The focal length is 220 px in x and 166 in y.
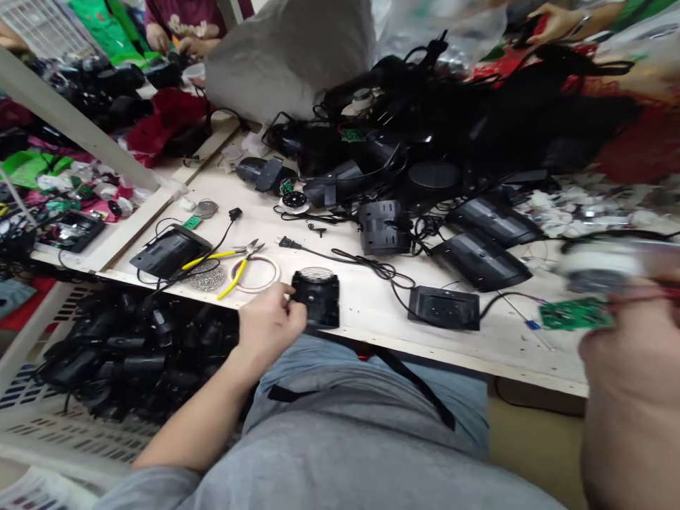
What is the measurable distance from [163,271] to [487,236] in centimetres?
50.6

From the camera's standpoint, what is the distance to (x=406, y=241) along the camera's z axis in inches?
14.24

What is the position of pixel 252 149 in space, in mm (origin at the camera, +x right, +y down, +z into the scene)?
(-225, -355, 528)

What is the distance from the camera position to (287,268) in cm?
38.6

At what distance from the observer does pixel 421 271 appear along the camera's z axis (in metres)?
0.41

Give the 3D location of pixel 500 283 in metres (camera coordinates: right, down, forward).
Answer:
(0.205, 0.050, 0.341)

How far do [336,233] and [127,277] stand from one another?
43.3 centimetres

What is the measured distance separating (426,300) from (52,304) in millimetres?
1181

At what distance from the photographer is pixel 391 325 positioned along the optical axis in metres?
0.36

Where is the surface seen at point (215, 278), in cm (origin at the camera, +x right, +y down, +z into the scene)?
(-22.6, 5.7, 36.1)

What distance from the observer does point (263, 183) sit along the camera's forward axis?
1.283ft

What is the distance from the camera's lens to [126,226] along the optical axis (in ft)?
1.30

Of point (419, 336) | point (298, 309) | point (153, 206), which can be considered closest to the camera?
point (298, 309)

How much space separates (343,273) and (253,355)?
0.22 metres

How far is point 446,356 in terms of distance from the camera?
341mm

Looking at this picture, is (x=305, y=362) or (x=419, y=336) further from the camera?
(x=305, y=362)

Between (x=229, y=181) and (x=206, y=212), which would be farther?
(x=229, y=181)

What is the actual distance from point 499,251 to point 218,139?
0.69 meters

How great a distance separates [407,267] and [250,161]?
0.41 m

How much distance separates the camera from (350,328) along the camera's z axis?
0.35 m

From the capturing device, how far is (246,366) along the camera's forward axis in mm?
239

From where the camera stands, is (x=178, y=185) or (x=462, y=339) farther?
(x=178, y=185)

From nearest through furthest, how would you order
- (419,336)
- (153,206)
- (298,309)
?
(298,309) → (419,336) → (153,206)
